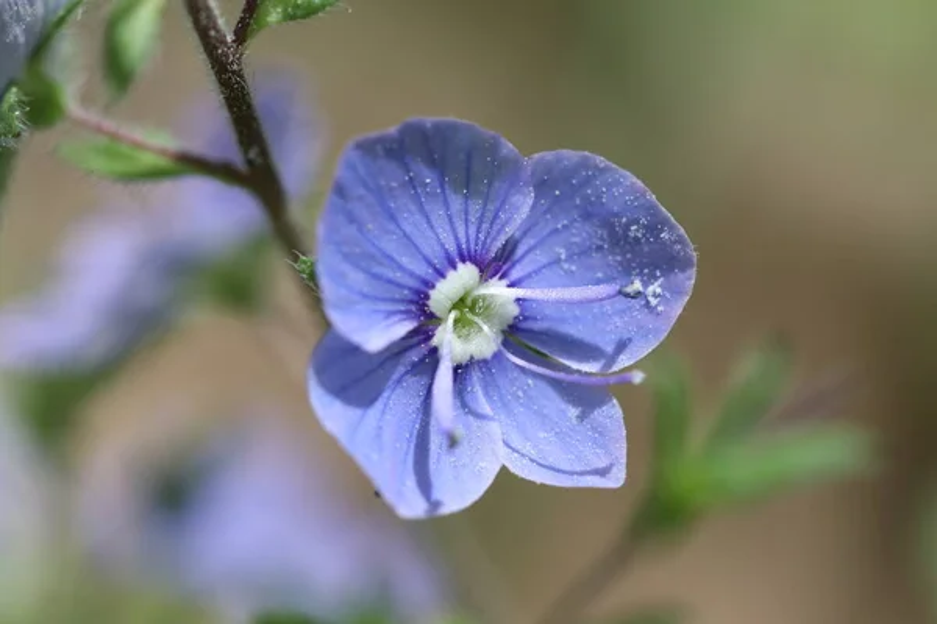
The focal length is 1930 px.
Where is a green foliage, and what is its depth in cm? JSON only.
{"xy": [736, 448], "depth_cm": 6.6}
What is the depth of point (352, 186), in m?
0.05
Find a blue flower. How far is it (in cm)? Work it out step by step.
Pixel: (486, 311)
Edge pixels: (399, 514), (558, 152)
Size in pixels = √((558 - 399)² + (514 - 152)²) = 395 px
Real size ≈ 1.0 cm
Distance = focal length × real size / size in pixels = 1930 × 1.0 / 395 = 4.9 cm
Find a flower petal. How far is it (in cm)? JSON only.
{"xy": [413, 220], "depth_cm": 4.9}
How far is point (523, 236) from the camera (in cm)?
5.1
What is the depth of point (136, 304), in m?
0.07
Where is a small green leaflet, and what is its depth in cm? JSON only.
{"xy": [122, 159], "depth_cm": 5.4}
